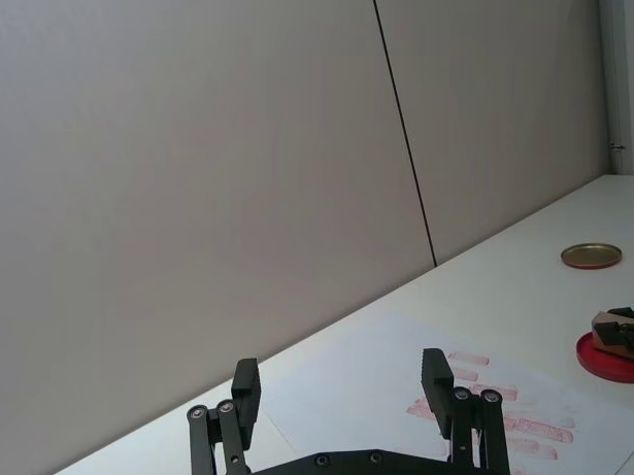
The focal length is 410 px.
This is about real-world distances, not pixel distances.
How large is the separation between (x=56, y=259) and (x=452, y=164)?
1.715 feet

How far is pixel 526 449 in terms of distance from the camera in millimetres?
293

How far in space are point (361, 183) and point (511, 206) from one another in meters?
0.306

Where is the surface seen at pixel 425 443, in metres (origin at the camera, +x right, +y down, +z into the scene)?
(0.086, 0.164, 0.324)

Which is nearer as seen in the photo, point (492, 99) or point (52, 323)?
point (52, 323)

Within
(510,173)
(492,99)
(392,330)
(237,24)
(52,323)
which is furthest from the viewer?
(510,173)

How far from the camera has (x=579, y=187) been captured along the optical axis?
2.489 feet

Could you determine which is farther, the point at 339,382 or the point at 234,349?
the point at 234,349

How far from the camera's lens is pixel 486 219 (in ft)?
2.164

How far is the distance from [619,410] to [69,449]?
510 mm

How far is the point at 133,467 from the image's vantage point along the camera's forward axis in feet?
1.293

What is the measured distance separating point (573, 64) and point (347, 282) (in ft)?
1.856

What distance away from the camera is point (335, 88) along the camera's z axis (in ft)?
1.649

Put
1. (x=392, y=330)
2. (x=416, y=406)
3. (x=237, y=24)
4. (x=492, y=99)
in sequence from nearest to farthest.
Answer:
(x=416, y=406), (x=237, y=24), (x=392, y=330), (x=492, y=99)

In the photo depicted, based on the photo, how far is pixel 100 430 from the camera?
0.439 meters

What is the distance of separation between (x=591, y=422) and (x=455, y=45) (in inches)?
19.61

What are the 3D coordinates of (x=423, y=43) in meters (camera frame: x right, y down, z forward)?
(0.146, -0.267, 0.551)

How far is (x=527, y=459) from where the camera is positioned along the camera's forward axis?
11.25 inches

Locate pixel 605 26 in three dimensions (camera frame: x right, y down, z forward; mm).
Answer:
(513, -375, 706)

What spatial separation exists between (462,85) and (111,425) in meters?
0.633

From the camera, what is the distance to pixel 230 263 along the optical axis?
18.80 inches

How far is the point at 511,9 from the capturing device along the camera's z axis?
0.613 meters

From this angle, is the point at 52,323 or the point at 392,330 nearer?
the point at 52,323
